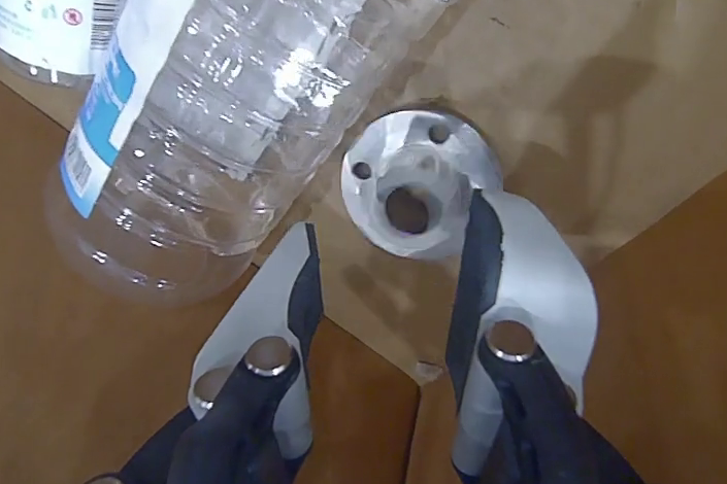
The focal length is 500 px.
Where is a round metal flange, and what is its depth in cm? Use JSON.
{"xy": [415, 169], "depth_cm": 16.5}
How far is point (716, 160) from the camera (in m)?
0.152
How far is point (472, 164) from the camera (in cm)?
16.4
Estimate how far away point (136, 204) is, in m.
0.136
